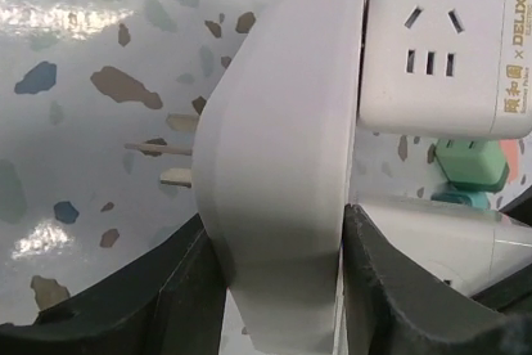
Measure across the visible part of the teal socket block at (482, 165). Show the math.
Actual span ≈ 4.9 cm
Edge pixels: (439, 165), (507, 166)
Span in the image = √((507 - 439)² + (166 - 165)²) = 68 px
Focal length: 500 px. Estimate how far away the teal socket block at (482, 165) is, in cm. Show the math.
Distance from the camera = focal length × actual span / span in the image = 500 × 4.9 / 68 = 36.0 cm
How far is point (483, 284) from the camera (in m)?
0.157
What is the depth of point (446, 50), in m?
0.137
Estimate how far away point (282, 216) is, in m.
0.104
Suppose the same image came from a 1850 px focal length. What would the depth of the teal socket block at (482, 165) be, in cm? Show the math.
Distance from the camera = focal length × actual span / span in the image = 1850 × 4.9 / 68 = 133.3 cm
